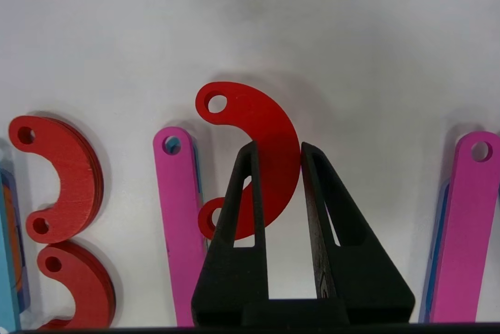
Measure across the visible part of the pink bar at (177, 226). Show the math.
Physical size ≈ 1.8 cm
Edge pixels: (164, 228), (197, 224)
Size in the image = √((197 - 164)² + (228 - 224)²) = 33 px
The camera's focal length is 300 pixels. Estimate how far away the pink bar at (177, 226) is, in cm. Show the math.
Depth = focal length · physical size / size in the image = 300 · 1.8 / 33 = 16.4 cm
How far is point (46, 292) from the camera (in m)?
0.180
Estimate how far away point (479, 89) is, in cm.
14.2
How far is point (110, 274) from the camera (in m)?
0.174
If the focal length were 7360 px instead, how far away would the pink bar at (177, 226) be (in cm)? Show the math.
Depth = focal length · physical size / size in the image = 7360 · 1.8 / 33 = 401.5 cm
